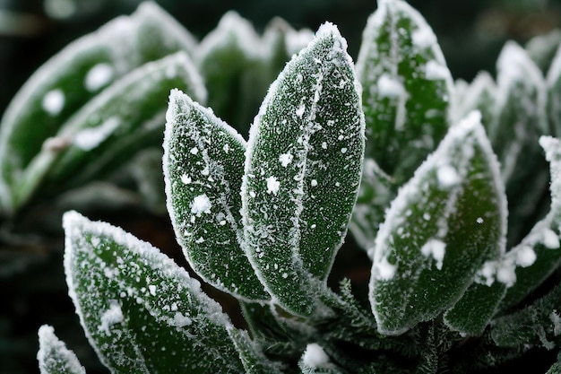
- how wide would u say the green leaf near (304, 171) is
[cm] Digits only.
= 1.9
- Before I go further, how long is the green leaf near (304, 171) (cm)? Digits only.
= 5.0
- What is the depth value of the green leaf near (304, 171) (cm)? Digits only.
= 16.9
